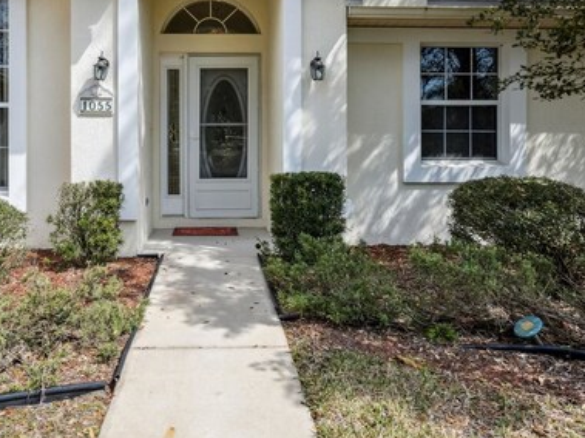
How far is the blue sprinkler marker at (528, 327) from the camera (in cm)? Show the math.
Opposite edges: (513, 327), (544, 327)
Real size across the line of sight ≈ 25.9 cm
Apparent size = 544 - 513 = 31 px
Focal length ≈ 530 px
Depth = focal length * real size / apparent size = 530 * 25.9 / 31 = 442.8 cm
